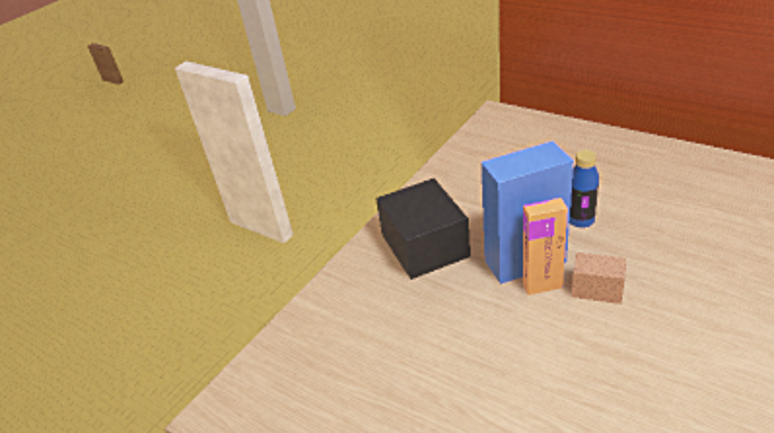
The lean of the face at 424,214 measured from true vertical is 90 deg.
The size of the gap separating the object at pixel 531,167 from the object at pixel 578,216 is 5.5 centimetres.
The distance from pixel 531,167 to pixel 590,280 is 18.2 centimetres.
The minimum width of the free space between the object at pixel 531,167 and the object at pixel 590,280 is 3.2 centimetres.
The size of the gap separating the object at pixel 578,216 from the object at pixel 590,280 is 11.5 centimetres.
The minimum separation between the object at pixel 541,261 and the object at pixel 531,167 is 1.3 centimetres.
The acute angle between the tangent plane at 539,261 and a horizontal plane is 90 deg.
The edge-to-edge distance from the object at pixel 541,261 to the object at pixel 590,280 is 1.4 centimetres.
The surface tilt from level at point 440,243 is 90 deg.
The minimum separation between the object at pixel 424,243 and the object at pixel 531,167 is 2.5 centimetres.
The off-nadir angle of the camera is 51 deg.
